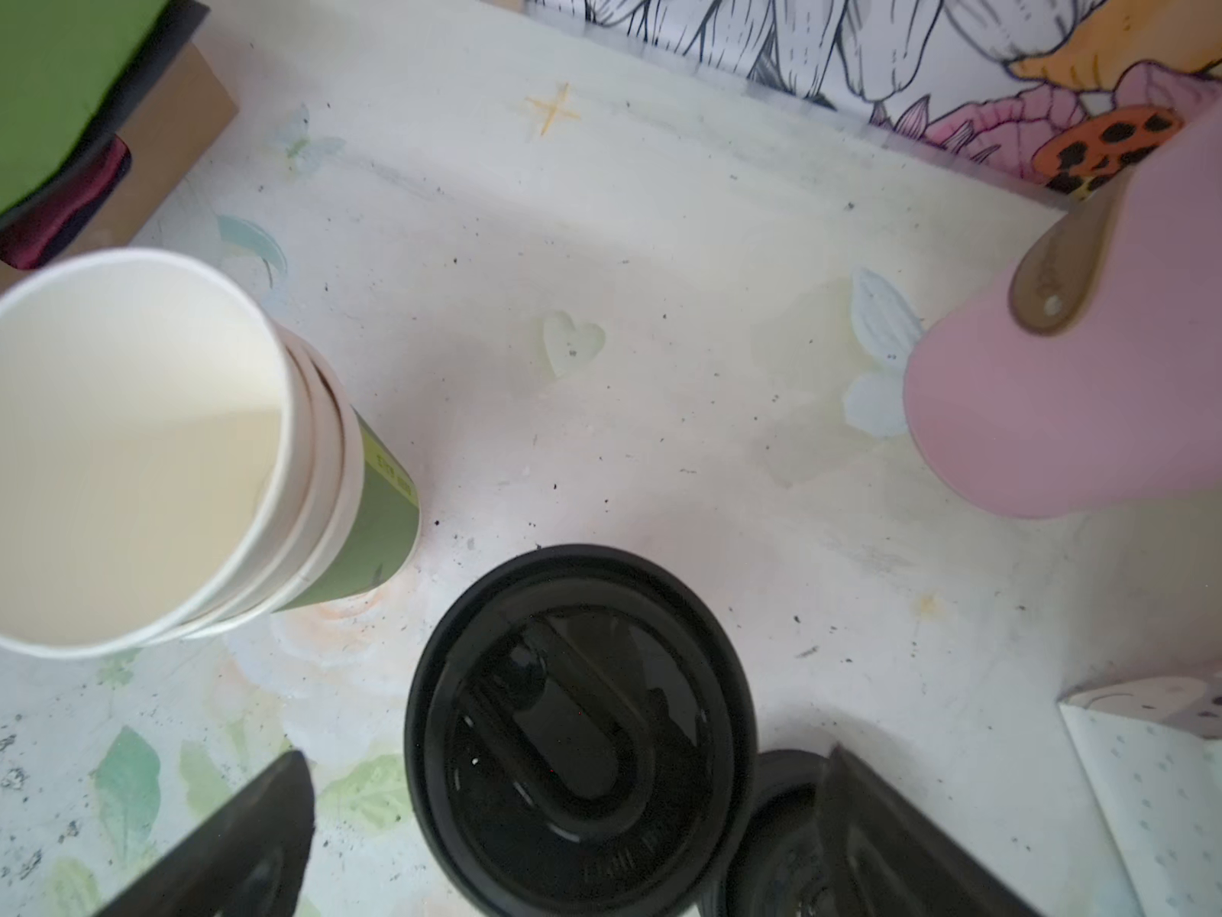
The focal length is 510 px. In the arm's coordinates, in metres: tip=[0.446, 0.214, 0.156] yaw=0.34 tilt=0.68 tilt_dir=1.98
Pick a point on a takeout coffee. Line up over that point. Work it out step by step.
Takeout coffee: pixel (580, 738)
Where the gripper would land: (564, 744)
Error right in the image ≈ 0.004 m
Error up in the image ≈ 0.002 m
Image right, in the arm's axes = (cos(yaw), sin(yaw)) = (cos(0.34), sin(0.34)) = (0.943, 0.333)
Image up, in the arm's axes = (-sin(yaw), cos(yaw)) = (-0.333, 0.943)
Move = error right × image right + error up × image up = 0.004 × (0.943, 0.333) + 0.002 × (-0.333, 0.943) = (0.003, 0.003) m
Goal = tip + move = (0.446, 0.214) + (0.003, 0.003) = (0.449, 0.217) m
Length of the move = √(0.003² + 0.003²) = 0.004 m
Lined up to begin with (within 0.02 m)? 0.004 < 0.02, so yes
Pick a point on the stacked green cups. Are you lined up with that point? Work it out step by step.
Stacked green cups: pixel (100, 453)
Where the gripper would land: (564, 744)
Error right in the image ≈ -0.133 m
Error up in the image ≈ 0.069 m
Image right, in the arm's axes = (cos(yaw), sin(yaw)) = (cos(0.34), sin(0.34)) = (0.943, 0.333)
Image up, in the arm's axes = (-sin(yaw), cos(yaw)) = (-0.333, 0.943)
Move = error right × image right + error up × image up = -0.133 × (0.943, 0.333) + 0.069 × (-0.333, 0.943) = (-0.148, 0.021) m
Goal = tip + move = (0.446, 0.214) + (-0.148, 0.021) = (0.298, 0.235) m
Length of the move = √((-0.148)² + 0.021²) = 0.149 m
Lined up (within 0.02 m)? 0.149 ≥ 0.02, so no
